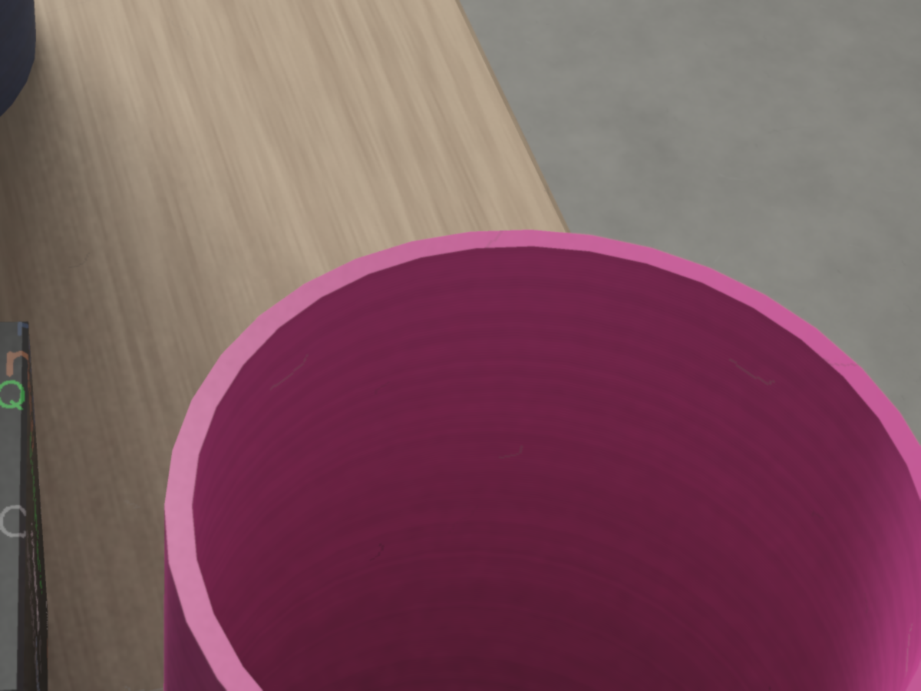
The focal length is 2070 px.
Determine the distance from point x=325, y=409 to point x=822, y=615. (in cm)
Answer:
7.1 cm
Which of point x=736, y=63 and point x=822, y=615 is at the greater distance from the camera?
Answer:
point x=736, y=63
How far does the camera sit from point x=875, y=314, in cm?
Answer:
147.1 cm
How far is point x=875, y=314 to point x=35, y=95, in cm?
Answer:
110.6 cm
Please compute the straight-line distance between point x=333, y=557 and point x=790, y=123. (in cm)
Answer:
134.6 cm
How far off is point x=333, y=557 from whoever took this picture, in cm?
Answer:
29.9 cm
